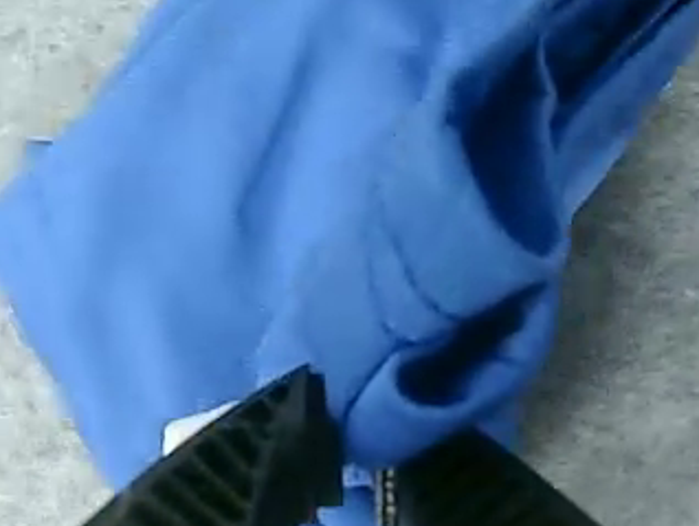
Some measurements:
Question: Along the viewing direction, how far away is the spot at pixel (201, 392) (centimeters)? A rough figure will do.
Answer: 22 cm

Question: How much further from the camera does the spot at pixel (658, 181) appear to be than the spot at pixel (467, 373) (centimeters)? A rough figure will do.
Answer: 7 cm

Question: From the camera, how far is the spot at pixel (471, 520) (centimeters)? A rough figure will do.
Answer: 10 cm

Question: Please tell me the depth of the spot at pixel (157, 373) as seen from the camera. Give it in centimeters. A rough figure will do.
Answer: 22 cm

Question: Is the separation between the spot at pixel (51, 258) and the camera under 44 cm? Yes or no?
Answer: yes

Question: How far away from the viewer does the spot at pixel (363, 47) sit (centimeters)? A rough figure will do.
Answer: 18 cm

